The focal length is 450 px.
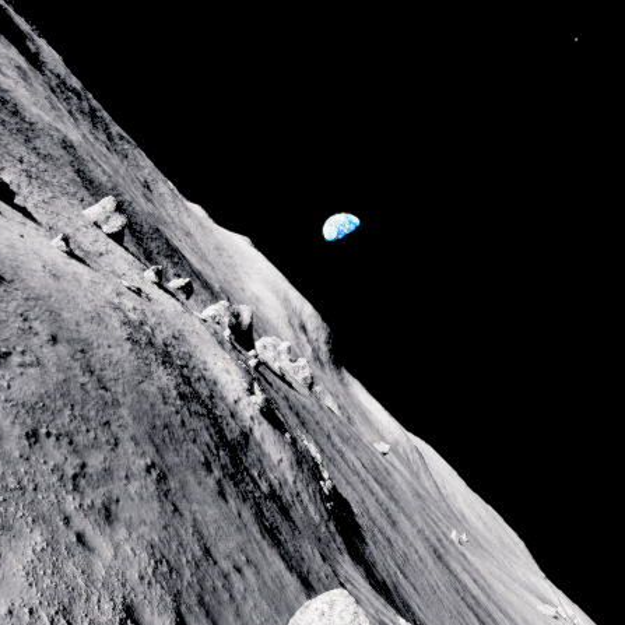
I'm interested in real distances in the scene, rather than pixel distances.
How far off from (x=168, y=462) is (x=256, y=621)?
5015 millimetres

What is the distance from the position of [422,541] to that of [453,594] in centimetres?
1616

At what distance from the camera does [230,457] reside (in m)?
19.8

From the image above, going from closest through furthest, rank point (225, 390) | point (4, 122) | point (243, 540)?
point (243, 540) < point (225, 390) < point (4, 122)

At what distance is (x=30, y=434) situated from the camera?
25.7 ft

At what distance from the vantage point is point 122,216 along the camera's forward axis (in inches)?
2427

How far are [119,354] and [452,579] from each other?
78.8 meters

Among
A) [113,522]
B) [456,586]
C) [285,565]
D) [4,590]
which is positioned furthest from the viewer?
[456,586]

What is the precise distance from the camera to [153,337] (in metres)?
25.8

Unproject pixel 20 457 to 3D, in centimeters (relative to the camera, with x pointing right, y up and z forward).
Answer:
(-490, -243, 706)

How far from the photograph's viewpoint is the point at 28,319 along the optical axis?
12315 mm

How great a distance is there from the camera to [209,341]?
43.4 metres

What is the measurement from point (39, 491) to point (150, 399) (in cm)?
918

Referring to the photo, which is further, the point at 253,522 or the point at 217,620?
the point at 253,522

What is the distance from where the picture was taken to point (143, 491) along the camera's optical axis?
9.85 meters

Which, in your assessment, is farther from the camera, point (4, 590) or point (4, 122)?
point (4, 122)

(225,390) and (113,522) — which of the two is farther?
(225,390)

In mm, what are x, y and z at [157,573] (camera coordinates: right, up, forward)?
(-2678, -4440, 7486)

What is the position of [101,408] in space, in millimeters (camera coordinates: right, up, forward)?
(-5709, -2586, 11534)

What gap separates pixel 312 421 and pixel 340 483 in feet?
71.5

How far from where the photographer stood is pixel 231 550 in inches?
446

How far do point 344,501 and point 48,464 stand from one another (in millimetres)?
46599

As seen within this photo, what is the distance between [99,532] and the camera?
23.6 feet
